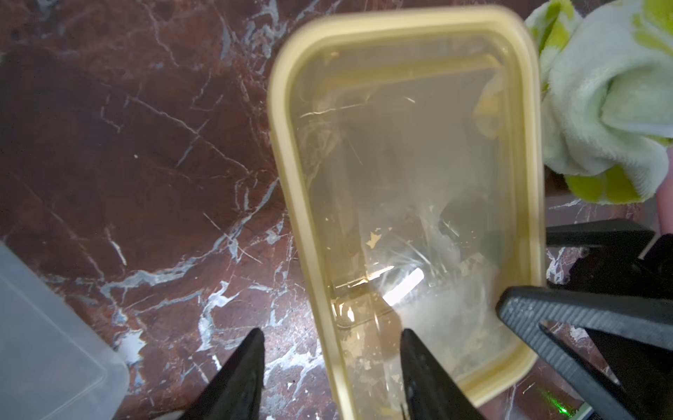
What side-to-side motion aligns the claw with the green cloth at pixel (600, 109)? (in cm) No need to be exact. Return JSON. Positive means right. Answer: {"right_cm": 16}
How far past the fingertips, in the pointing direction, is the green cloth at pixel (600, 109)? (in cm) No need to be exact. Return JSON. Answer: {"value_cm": 9}
